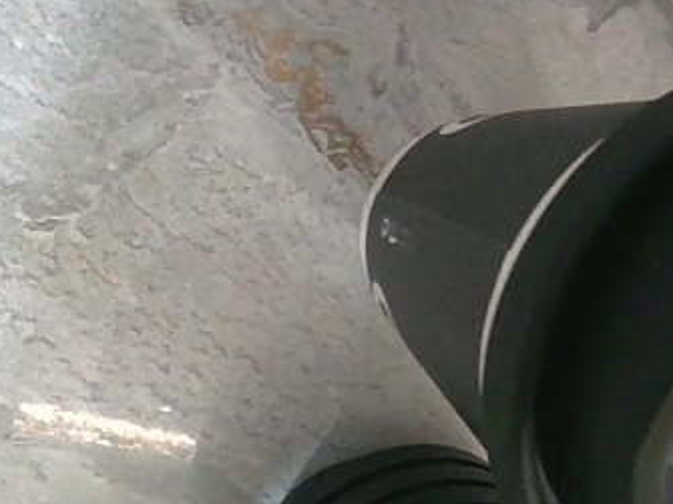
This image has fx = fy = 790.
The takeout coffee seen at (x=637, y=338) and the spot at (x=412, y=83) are 12.3 cm apart.
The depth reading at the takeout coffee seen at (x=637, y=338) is 9.6 cm.
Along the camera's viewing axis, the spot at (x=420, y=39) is 20.4 cm out.
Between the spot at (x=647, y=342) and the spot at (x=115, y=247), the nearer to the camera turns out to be the spot at (x=647, y=342).
